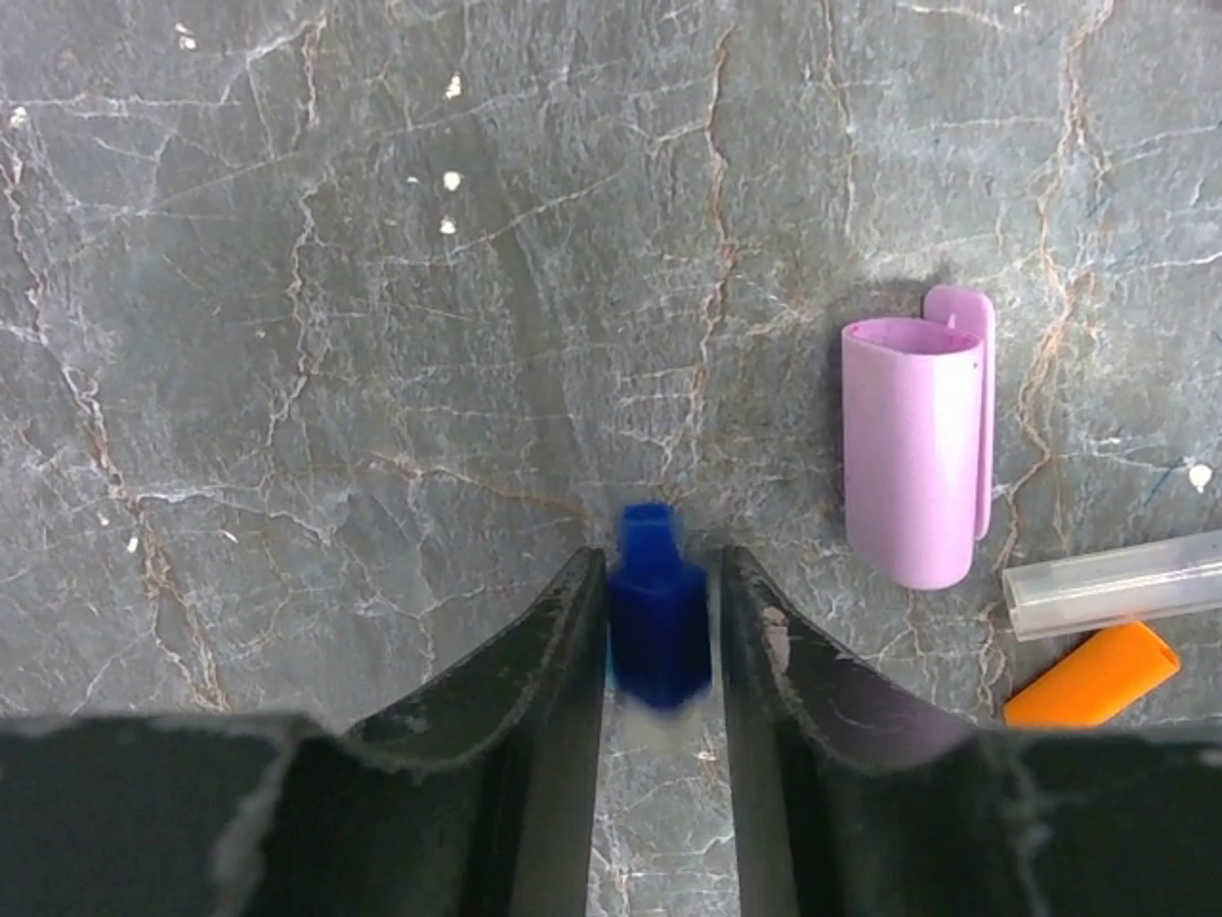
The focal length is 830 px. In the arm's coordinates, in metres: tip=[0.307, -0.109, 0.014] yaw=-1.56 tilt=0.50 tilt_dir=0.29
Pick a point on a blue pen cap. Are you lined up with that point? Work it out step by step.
Blue pen cap: at (680, 610)
Spot straight below the gripper: (662, 564)
Error right in the image ≈ 0.005 m
Error up in the image ≈ 0.001 m
Image right, in the arm's axes = (cos(yaw), sin(yaw)) = (cos(-1.56), sin(-1.56)) = (0.011, -1.000)
Image up, in the arm's axes = (-sin(yaw), cos(yaw)) = (1.000, 0.011)
Move = error right × image right + error up × image up = 0.005 × (0.011, -1.000) + 0.001 × (1.000, 0.011) = (0.001, -0.005) m
Target = tip + move = (0.307, -0.109) + (0.001, -0.005) = (0.308, -0.114) m
Length of the move = √(0.001² + (-0.005)²) = 0.005 m
Lined up (within 0.02 m)? 0.005 < 0.02, so yes
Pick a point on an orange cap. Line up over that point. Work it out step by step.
Orange cap: at (1123, 660)
Spot straight below the gripper: (662, 564)
Error right in the image ≈ 0.082 m
Error up in the image ≈ -0.014 m
Image right, in the arm's axes = (cos(yaw), sin(yaw)) = (cos(-1.56), sin(-1.56)) = (0.011, -1.000)
Image up, in the arm's axes = (-sin(yaw), cos(yaw)) = (1.000, 0.011)
Move = error right × image right + error up × image up = 0.082 × (0.011, -1.000) + (-0.014) × (1.000, 0.011) = (-0.013, -0.082) m
Target = tip + move = (0.307, -0.109) + (-0.013, -0.082) = (0.294, -0.191) m
Length of the move = √((-0.013)² + (-0.082)²) = 0.083 m
Lined up to begin with (within 0.02 m)? 0.083 ≥ 0.02, so no
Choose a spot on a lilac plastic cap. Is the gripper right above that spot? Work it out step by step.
Lilac plastic cap: at (915, 362)
Spot straight below the gripper: (662, 564)
Error right in the image ≈ 0.037 m
Error up in the image ≈ 0.044 m
Image right, in the arm's axes = (cos(yaw), sin(yaw)) = (cos(-1.56), sin(-1.56)) = (0.011, -1.000)
Image up, in the arm's axes = (-sin(yaw), cos(yaw)) = (1.000, 0.011)
Move = error right × image right + error up × image up = 0.037 × (0.011, -1.000) + 0.044 × (1.000, 0.011) = (0.044, -0.037) m
Target = tip + move = (0.307, -0.109) + (0.044, -0.037) = (0.351, -0.146) m
Length of the move = √(0.044² + (-0.037)²) = 0.057 m
Lined up (within 0.02 m)? 0.057 ≥ 0.02, so no
